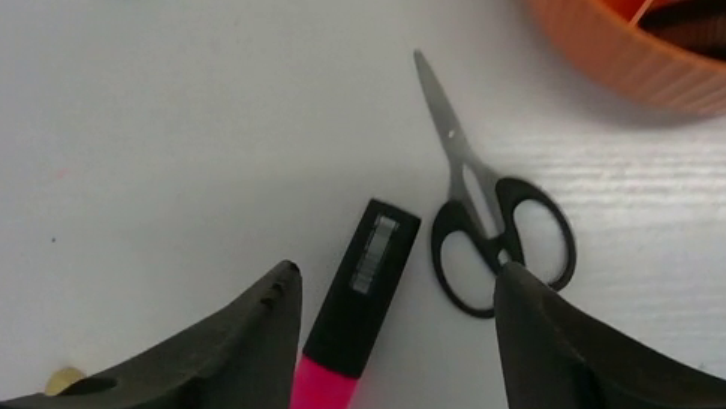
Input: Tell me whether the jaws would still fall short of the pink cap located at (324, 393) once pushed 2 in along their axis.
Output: nope
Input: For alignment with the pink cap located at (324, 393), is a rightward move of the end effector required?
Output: nope
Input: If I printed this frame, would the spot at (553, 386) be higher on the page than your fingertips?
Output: nope
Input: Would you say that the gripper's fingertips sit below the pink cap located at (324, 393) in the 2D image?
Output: nope
